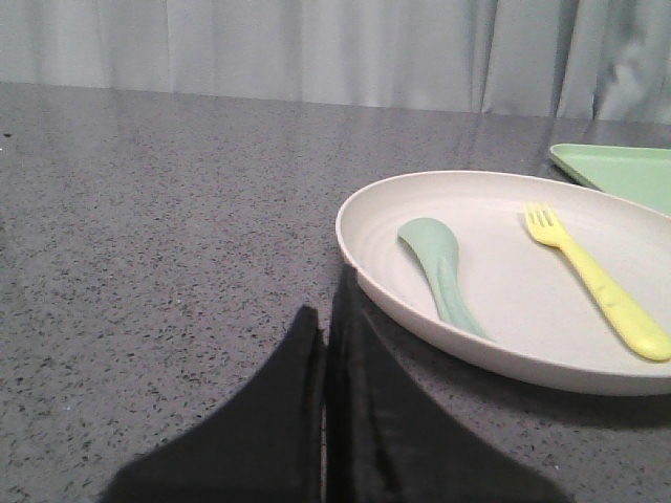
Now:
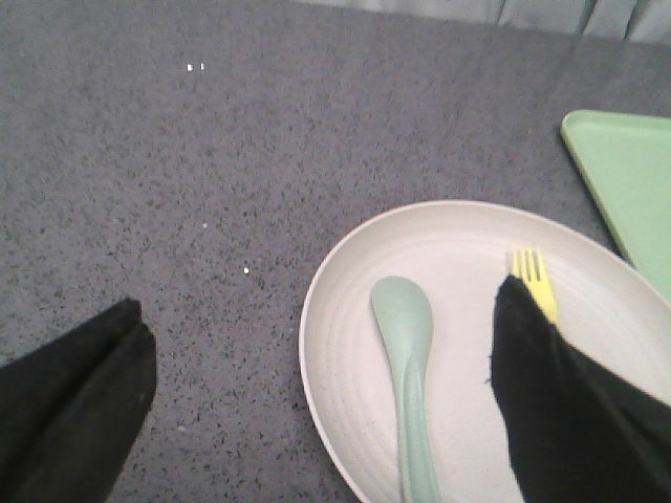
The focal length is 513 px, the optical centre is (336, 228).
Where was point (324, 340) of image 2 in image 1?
[357, 253]
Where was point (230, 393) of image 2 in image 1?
[271, 293]
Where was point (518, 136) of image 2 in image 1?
[513, 162]
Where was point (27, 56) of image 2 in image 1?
[85, 127]
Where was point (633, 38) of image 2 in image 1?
[601, 117]
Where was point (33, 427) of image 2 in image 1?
on the gripper
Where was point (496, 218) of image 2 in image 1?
[503, 186]
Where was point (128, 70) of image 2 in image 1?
[170, 133]
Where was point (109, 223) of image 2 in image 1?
[155, 203]
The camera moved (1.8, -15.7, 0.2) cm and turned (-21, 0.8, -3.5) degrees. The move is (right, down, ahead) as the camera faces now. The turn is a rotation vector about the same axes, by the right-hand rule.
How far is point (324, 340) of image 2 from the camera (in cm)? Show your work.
Match in image 1: (357, 253)
Lens distortion: small
With the camera's turn undone = (357, 253) rotated by (21, -0.8, 3.5) degrees = (355, 61)
Parallax in y = 61 − 340 = -279 px
Pixels from centre = 61 − 228 = -167 px
Depth = (focal length × move down − pixels from centre × move ahead) / parallax = (513 × (-15.7) − (-167) × 0.2) / (-279) = (-8054.1 − (-33.4)) / (-279) = -8020.7 / (-279) = 28.7 cm
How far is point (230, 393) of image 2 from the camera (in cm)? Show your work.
Match in image 1: (271, 293)
Lens distortion: small
With the camera's turn undone = (271, 293) rotated by (21, -0.8, 3.5) degrees = (264, 98)
Parallax in y = 98 − 393 = -295 px
Pixels from centre = 98 − 228 = -130 px
Depth = (focal length × move down − pixels from centre × move ahead) / parallax = (513 × (-15.7) − (-130) × 0.2) / (-295) = (-8054.1 − (-26)) / (-295) = -8028.1 / (-295) = 27.2 cm
